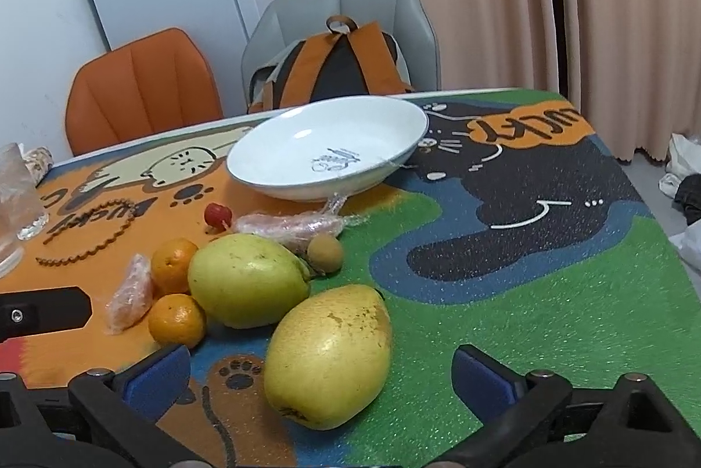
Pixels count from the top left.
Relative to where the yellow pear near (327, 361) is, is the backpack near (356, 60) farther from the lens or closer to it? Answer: Farther.
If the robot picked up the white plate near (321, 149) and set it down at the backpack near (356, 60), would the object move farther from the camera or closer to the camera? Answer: Farther.
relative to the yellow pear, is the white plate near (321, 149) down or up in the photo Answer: Up.
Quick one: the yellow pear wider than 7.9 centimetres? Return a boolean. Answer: False
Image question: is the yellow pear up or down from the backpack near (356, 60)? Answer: Down.
